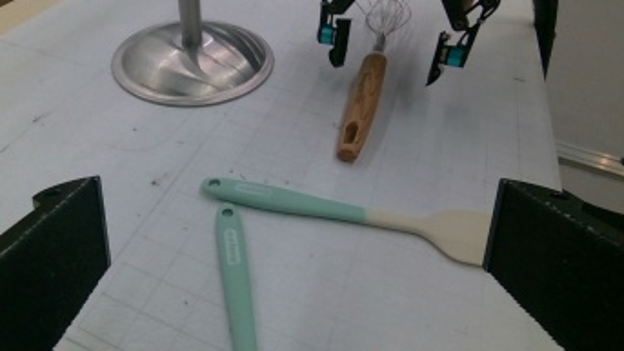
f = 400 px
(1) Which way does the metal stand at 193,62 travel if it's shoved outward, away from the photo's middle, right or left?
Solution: left
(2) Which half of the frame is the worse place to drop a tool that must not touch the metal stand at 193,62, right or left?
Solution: left
